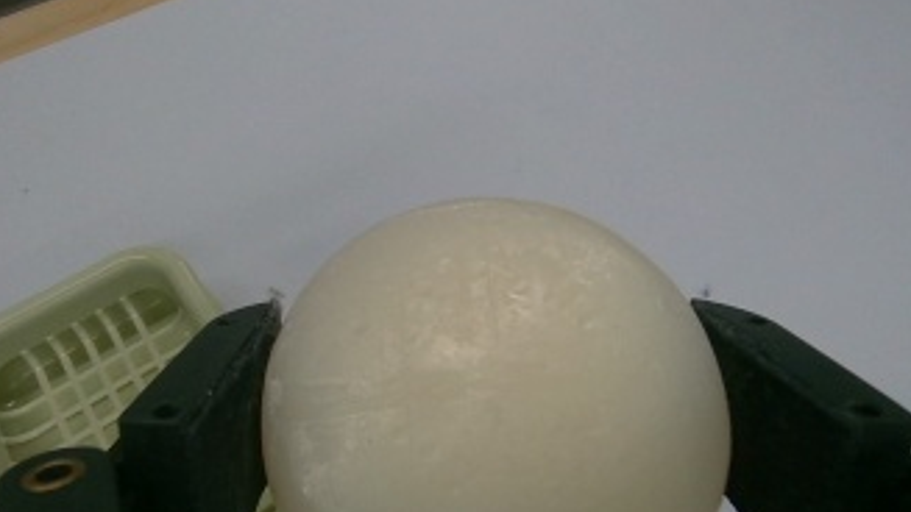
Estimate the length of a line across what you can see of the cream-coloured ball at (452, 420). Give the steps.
Actual size ~ 6.0 cm
Edges: (266, 420), (725, 420)
Size in the image = 725 - 266 = 459 px
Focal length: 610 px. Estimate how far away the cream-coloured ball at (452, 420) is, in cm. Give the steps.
Depth = focal length * actual size / size in the image = 610 * 6.0 / 459 = 8.0 cm
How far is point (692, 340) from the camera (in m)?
0.081
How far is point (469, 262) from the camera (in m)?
0.082
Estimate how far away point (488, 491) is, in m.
0.070
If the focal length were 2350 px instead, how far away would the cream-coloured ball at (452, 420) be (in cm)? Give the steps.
Depth = focal length * actual size / size in the image = 2350 * 6.0 / 459 = 30.7 cm
